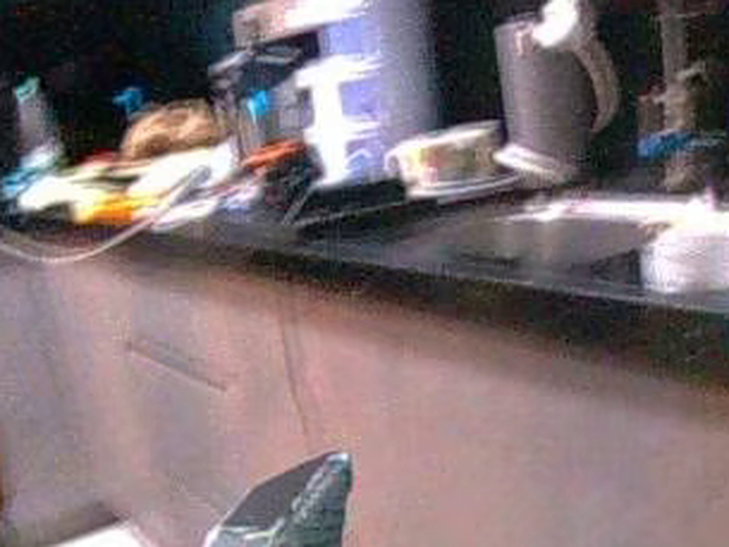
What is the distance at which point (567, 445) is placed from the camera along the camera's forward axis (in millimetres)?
828

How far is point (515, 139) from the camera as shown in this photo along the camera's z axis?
1231 mm

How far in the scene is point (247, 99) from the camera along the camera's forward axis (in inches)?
64.84

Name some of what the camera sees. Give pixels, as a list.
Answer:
- kitchen counter (431, 252)

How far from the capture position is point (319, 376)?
1.148 metres

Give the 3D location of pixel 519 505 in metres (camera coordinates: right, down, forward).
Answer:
(0.146, 0.218, 0.894)

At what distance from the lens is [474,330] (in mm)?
905

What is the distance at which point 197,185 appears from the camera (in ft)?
5.728

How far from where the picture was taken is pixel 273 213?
113.4cm

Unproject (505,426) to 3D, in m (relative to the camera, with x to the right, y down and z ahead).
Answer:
(0.132, 0.142, 0.893)

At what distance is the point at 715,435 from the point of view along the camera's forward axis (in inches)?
27.16
